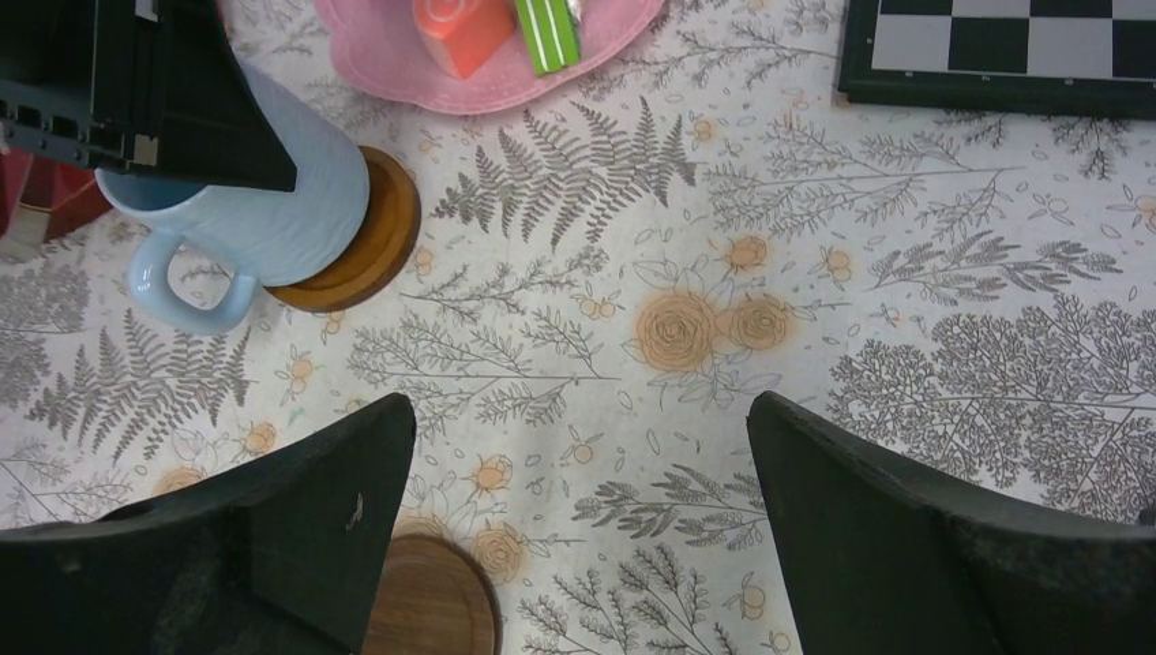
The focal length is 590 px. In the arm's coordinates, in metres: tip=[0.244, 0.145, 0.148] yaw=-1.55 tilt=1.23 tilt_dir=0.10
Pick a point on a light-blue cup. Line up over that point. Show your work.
Light-blue cup: at (274, 235)
Spot straight below the gripper: (647, 474)
Offset right in the picture: about -0.172 m
Offset up in the picture: about 0.111 m
Picture right, in the arm's axes = (cos(yaw), sin(yaw)) = (cos(-1.55), sin(-1.55)) = (0.021, -1.000)
Picture up, in the arm's axes = (-sin(yaw), cos(yaw)) = (1.000, 0.021)
Move = offset right * picture right + offset up * picture up = -0.172 * (0.021, -1.000) + 0.111 * (1.000, 0.021) = (0.107, 0.174) m
Target = tip + move = (0.244, 0.145) + (0.107, 0.174) = (0.351, 0.319) m
Distance to move = sqrt(0.107^2 + 0.174^2) = 0.204 m
Already lined up (within 0.02 m)? 0.204 >= 0.02, so no
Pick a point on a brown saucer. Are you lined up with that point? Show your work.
Brown saucer: at (371, 262)
Spot straight below the gripper: (647, 474)
Offset right in the picture: about -0.153 m
Offset up in the picture: about 0.120 m
Picture right, in the arm's axes = (cos(yaw), sin(yaw)) = (cos(-1.55), sin(-1.55)) = (0.021, -1.000)
Picture up, in the arm's axes = (-sin(yaw), cos(yaw)) = (1.000, 0.021)
Move = offset right * picture right + offset up * picture up = -0.153 * (0.021, -1.000) + 0.120 * (1.000, 0.021) = (0.117, 0.156) m
Target = tip + move = (0.244, 0.145) + (0.117, 0.156) = (0.361, 0.301) m
Distance to move = sqrt(0.117^2 + 0.156^2) = 0.195 m
Lined up (within 0.02 m)? 0.195 >= 0.02, so no
